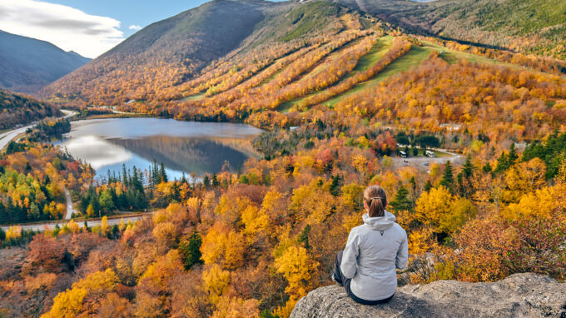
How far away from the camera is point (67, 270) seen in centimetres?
4822

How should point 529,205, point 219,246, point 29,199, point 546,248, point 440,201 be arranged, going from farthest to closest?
1. point 29,199
2. point 219,246
3. point 440,201
4. point 529,205
5. point 546,248

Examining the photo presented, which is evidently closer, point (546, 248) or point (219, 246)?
point (546, 248)

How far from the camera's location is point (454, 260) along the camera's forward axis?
1233cm

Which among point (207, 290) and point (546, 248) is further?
point (207, 290)

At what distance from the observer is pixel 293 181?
2472 inches

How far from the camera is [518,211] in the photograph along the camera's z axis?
76.8 feet

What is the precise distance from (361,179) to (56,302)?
172 feet

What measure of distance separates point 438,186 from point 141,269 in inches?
1845

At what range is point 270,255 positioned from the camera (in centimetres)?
3678

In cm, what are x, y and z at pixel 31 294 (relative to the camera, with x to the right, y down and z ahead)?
(-4008, 2153, 4088)

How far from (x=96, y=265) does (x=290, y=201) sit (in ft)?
116

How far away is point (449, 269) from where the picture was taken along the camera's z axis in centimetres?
1189

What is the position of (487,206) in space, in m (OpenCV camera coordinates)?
(23.30, 5.36, 29.28)

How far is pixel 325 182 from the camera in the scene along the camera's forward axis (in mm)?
49594

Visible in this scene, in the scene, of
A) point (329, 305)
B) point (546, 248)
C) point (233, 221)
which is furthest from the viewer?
point (233, 221)

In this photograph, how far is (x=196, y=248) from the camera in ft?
131

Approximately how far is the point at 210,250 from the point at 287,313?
55.2 feet

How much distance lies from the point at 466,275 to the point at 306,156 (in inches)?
2495

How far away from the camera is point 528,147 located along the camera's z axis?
4334 cm

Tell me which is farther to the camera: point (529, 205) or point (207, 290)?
point (207, 290)

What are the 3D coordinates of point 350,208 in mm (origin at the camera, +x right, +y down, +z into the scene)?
(10187, 7437, 38562)

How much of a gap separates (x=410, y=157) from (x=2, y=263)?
3901 inches
